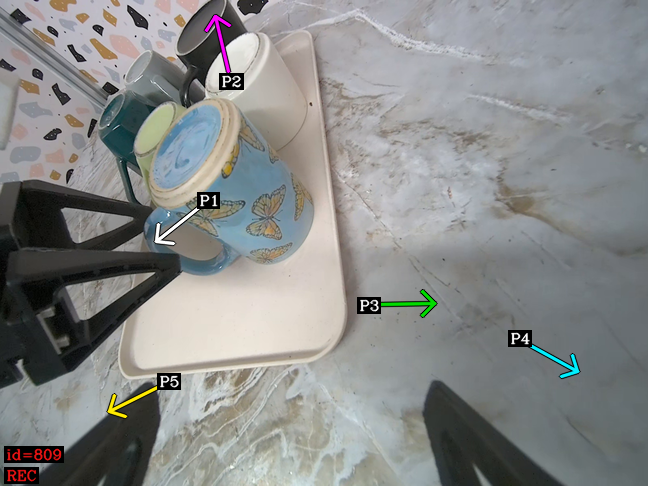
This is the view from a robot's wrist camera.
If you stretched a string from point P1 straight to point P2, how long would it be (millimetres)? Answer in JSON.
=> {"estimate_mm": 234}
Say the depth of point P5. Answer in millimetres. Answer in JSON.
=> {"estimate_mm": 277}
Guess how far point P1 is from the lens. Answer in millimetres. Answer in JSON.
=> {"estimate_mm": 202}
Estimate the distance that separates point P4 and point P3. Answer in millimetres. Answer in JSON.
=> {"estimate_mm": 71}
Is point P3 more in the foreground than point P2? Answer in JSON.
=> {"estimate": true}
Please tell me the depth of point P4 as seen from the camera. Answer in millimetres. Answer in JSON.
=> {"estimate_mm": 157}
